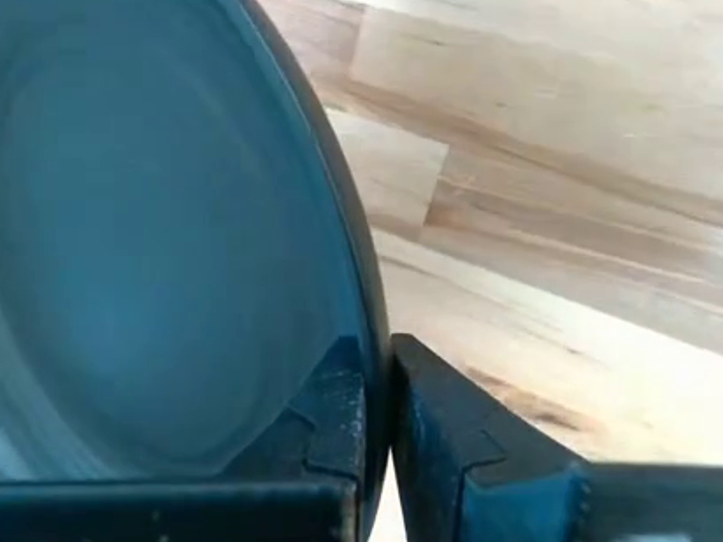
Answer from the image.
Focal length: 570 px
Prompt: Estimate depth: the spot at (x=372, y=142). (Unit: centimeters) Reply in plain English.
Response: The depth of the spot at (x=372, y=142) is 24.4 centimeters.

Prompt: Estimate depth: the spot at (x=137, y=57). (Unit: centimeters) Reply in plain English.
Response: The depth of the spot at (x=137, y=57) is 12.7 centimeters.

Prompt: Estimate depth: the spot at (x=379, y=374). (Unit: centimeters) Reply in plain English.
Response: The depth of the spot at (x=379, y=374) is 9.1 centimeters.

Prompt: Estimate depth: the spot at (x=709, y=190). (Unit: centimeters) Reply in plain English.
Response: The depth of the spot at (x=709, y=190) is 20.9 centimeters.

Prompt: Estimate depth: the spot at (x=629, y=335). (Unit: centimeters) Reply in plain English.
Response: The depth of the spot at (x=629, y=335) is 23.0 centimeters.

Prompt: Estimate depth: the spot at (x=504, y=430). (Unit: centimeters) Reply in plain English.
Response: The depth of the spot at (x=504, y=430) is 7.0 centimeters.

